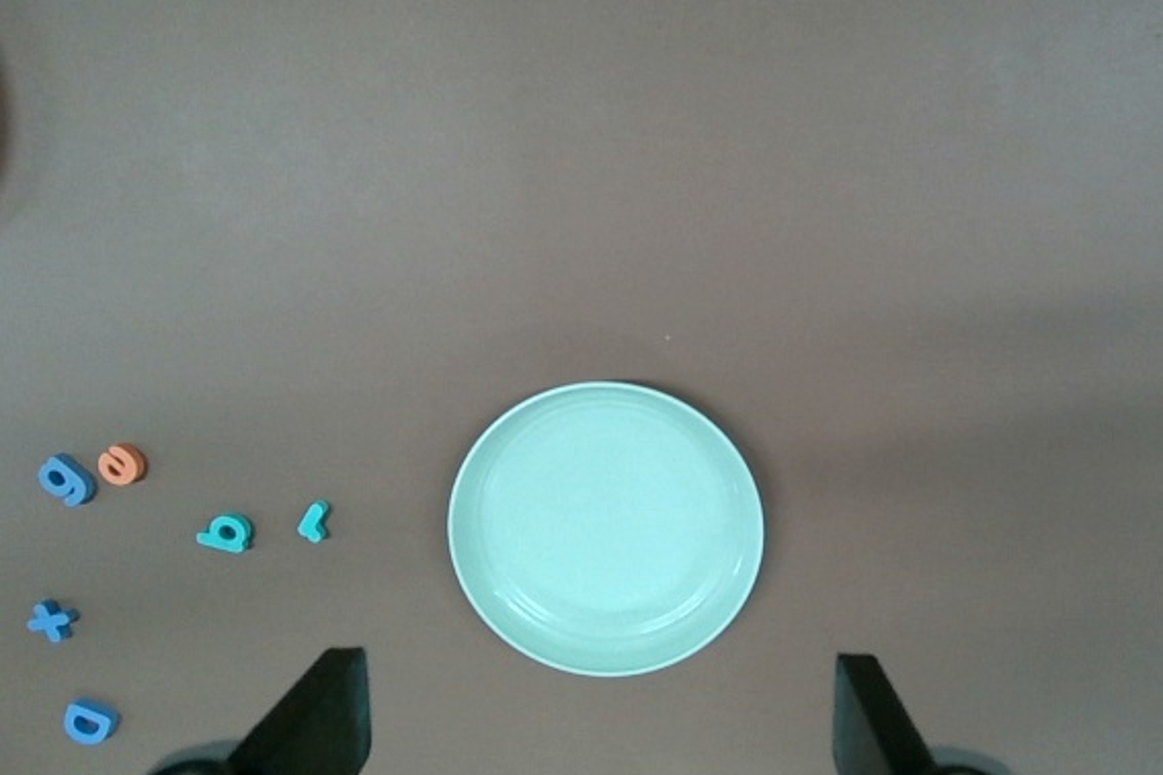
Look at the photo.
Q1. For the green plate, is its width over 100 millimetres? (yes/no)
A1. yes

